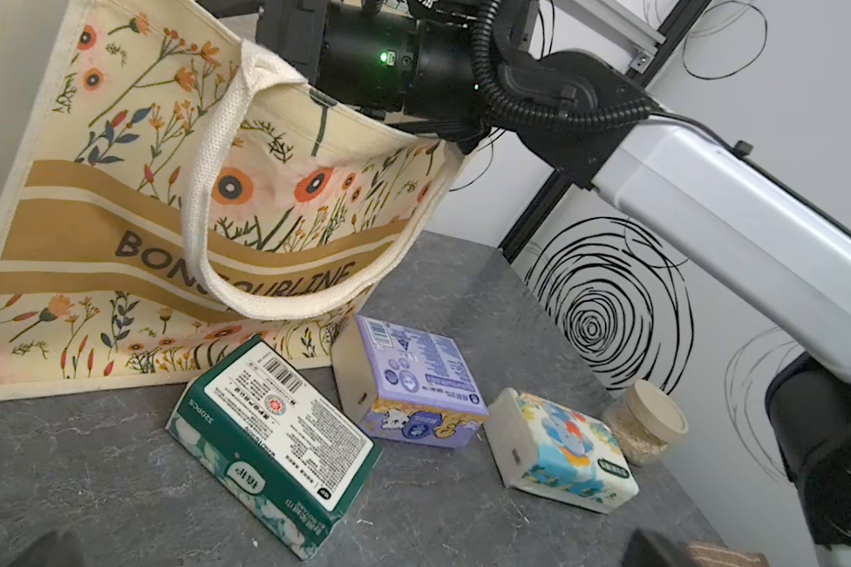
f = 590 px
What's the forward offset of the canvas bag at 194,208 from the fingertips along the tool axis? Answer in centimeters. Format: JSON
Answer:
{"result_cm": 22.1}
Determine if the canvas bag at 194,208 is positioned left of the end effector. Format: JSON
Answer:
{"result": true}
